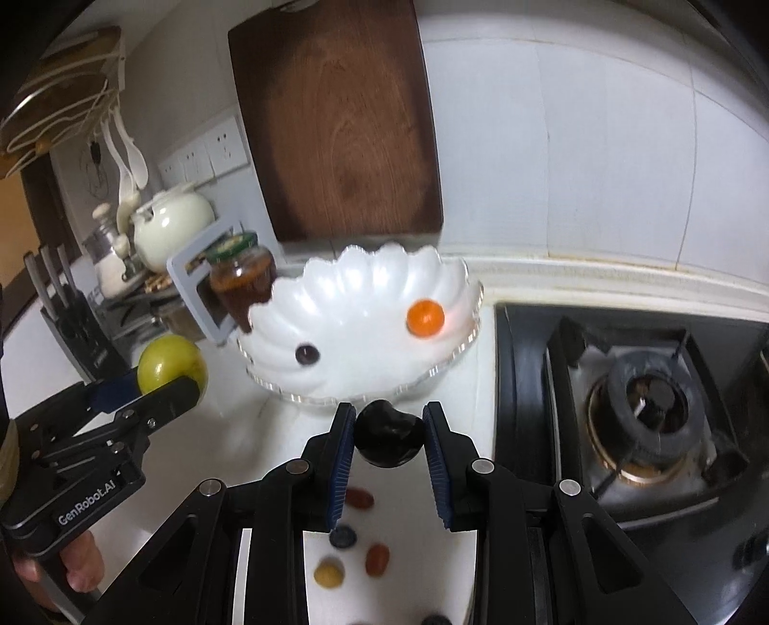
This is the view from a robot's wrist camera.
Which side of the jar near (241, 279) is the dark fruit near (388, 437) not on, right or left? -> Left
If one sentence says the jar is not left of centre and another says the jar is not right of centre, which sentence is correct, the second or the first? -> The second
